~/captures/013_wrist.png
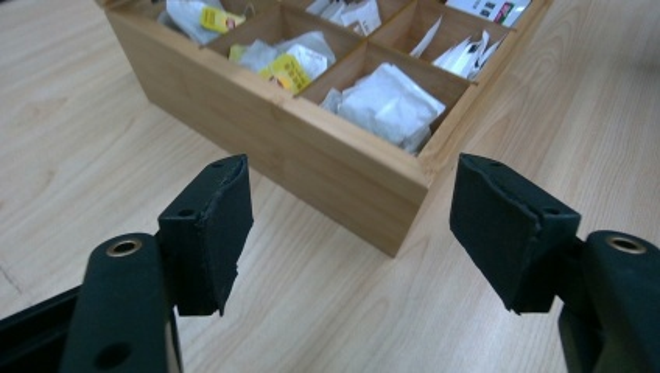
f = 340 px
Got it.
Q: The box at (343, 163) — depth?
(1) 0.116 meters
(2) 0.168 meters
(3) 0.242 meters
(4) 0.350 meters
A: (2)
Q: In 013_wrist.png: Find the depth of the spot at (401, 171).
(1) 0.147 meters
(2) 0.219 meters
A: (1)
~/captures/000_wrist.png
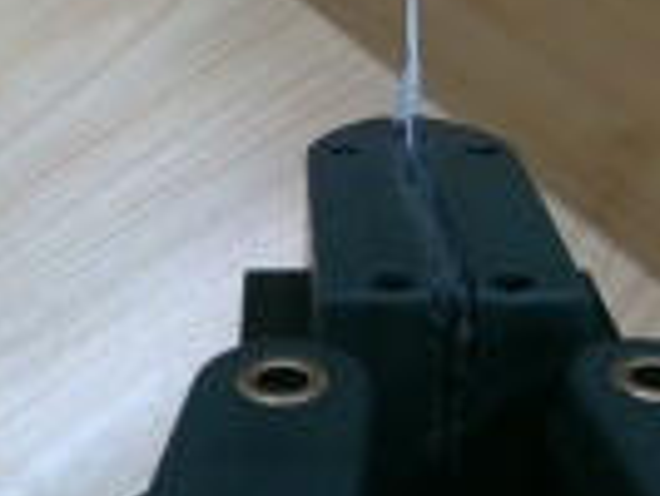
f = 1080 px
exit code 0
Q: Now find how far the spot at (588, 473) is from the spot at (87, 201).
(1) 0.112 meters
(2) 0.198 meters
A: (2)
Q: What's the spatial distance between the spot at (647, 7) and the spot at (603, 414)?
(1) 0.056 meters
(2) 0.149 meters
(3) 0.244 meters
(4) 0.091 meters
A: (2)
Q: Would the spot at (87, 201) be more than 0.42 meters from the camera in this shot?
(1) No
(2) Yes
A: (1)
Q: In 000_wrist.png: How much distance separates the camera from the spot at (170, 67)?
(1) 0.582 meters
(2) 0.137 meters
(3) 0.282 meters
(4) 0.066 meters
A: (3)
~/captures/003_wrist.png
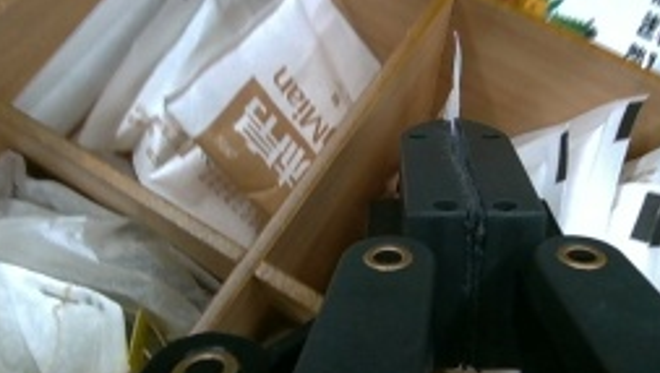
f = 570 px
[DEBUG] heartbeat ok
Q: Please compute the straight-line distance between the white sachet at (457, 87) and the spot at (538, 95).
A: 0.019 meters
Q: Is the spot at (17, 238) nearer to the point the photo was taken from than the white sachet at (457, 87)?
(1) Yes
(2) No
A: (1)
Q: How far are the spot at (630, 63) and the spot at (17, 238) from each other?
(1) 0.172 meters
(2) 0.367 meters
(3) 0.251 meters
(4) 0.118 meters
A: (4)
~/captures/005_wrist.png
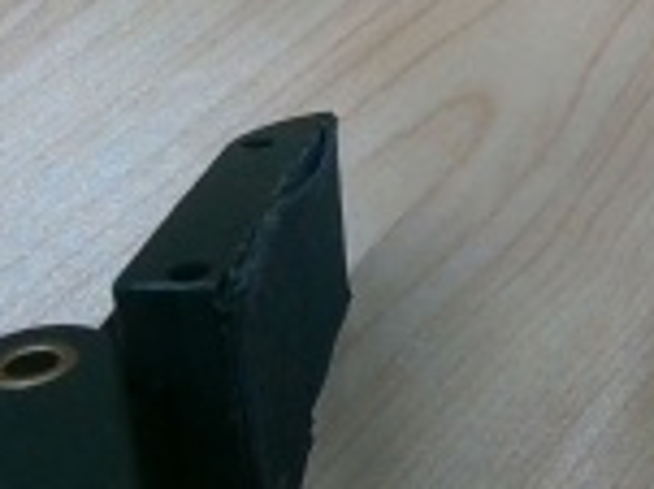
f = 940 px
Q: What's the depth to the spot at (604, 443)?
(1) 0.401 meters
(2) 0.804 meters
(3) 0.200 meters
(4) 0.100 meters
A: (4)
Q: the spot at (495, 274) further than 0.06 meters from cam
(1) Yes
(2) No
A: (1)
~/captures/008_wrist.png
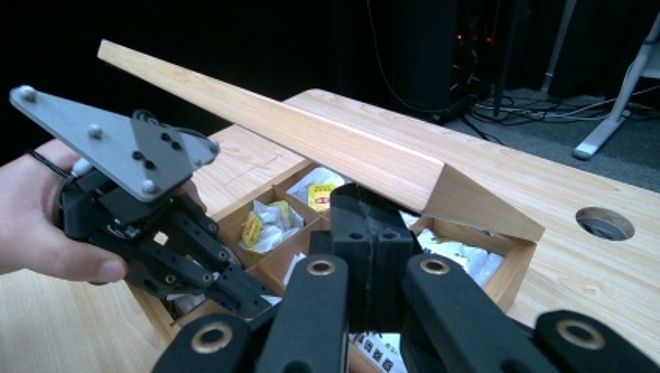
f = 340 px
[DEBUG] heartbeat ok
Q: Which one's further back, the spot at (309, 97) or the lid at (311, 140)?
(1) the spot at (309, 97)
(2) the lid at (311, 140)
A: (1)
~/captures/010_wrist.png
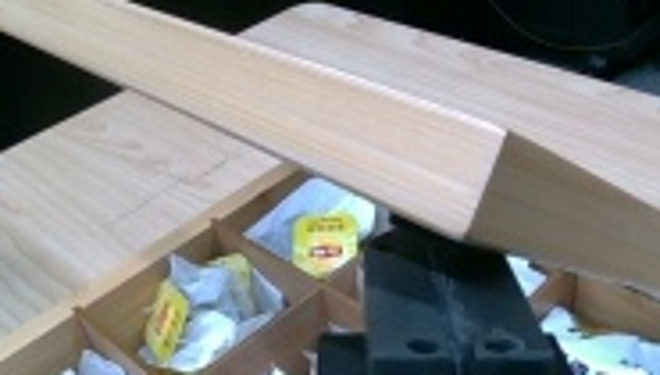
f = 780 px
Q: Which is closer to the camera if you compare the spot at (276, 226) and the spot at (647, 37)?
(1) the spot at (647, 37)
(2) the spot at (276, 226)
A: (2)
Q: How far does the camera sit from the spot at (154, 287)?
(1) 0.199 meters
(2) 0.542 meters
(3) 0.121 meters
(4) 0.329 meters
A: (4)
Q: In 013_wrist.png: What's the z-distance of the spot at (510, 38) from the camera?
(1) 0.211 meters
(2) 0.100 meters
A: (1)
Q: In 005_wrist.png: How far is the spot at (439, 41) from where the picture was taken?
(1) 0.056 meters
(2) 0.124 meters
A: (2)
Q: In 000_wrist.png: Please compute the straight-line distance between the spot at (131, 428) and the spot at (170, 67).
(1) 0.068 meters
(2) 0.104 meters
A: (2)
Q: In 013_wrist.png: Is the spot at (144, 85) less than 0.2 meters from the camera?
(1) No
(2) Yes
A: (1)
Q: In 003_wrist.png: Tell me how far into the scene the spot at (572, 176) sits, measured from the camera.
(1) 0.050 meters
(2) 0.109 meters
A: (2)
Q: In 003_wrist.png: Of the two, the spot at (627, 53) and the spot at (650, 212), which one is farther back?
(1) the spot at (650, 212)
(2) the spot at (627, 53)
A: (2)
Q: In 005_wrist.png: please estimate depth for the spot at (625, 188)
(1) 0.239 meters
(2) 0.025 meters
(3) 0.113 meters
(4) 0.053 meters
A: (3)
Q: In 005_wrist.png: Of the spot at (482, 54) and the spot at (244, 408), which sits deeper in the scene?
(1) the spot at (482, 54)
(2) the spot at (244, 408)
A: (1)
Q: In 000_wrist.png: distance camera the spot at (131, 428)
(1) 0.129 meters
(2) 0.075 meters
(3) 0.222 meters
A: (3)
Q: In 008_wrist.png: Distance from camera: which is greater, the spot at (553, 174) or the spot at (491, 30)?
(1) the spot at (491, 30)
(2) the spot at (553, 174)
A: (1)
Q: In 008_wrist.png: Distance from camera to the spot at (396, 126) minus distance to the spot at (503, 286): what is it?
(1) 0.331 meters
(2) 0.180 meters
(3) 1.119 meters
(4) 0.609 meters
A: (1)
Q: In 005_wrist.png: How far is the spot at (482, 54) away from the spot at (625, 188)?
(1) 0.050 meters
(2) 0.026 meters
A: (2)
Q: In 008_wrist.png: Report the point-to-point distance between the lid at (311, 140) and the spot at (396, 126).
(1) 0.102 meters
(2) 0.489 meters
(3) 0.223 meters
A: (2)
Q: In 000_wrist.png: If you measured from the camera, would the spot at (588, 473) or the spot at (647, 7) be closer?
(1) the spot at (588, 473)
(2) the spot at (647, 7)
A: (1)
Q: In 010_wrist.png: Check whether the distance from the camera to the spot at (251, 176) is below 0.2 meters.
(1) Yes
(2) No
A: (2)
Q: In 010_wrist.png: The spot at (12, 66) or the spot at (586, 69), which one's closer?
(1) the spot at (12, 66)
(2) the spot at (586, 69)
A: (1)
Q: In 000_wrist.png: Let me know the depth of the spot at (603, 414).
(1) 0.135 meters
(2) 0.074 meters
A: (2)
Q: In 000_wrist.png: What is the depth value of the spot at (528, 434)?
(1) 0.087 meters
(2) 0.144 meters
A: (1)
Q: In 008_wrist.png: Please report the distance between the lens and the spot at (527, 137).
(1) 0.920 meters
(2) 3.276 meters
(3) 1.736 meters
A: (3)
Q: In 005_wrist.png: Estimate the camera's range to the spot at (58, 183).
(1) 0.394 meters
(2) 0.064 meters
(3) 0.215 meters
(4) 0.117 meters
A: (4)
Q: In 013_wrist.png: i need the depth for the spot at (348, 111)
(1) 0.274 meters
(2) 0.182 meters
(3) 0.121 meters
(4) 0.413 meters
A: (2)
